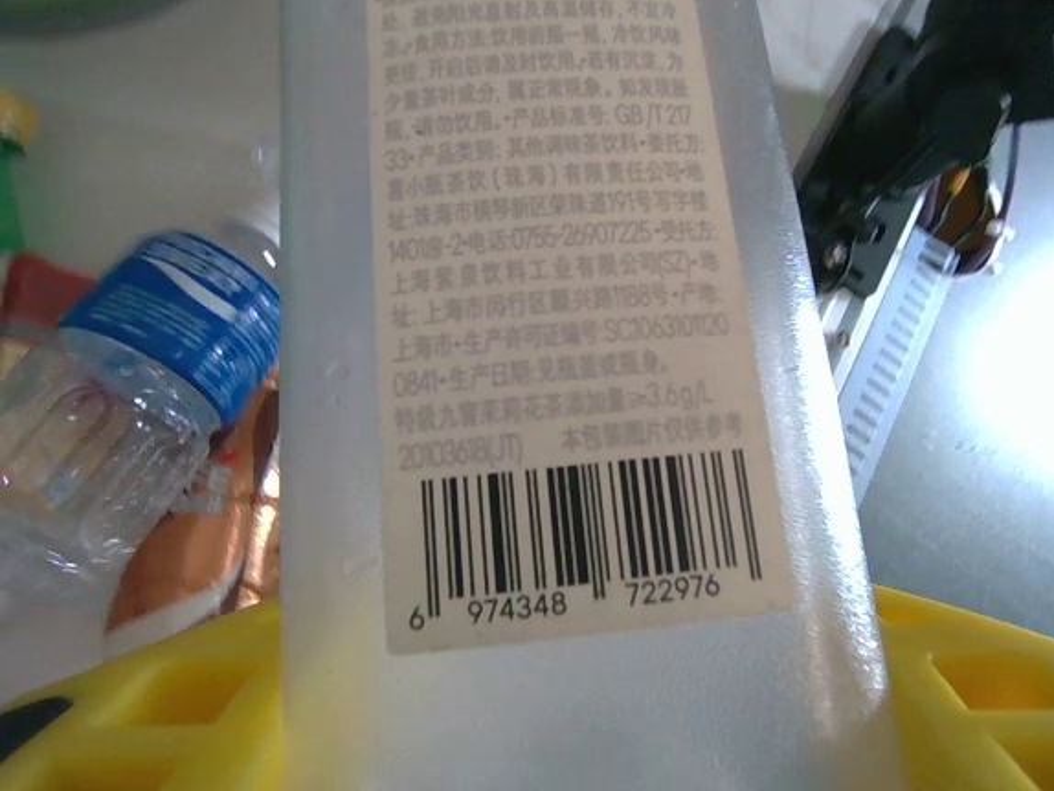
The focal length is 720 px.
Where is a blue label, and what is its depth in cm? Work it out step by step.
Pixel: (180, 300)
Opposite edges: (156, 361), (223, 251)
Size in the image = sqrt((223 - 156)^2 + (361 - 251)^2) = 129 px
Physical size: about 4.5 cm
Distance = focal length * physical size / size in the image = 720 * 4.5 / 129 = 25.1 cm
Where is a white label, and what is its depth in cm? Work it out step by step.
Pixel: (581, 478)
Opposite edges: (377, 282), (740, 269)
Size in the image = sqrt((740 - 377)^2 + (282 - 269)^2) = 363 px
Physical size: about 3.5 cm
Distance = focal length * physical size / size in the image = 720 * 3.5 / 363 = 6.9 cm
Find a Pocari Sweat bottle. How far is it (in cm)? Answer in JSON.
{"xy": [112, 410], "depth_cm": 26.0}
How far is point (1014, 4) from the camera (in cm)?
32.8
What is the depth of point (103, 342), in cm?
23.8
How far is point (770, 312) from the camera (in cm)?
7.1
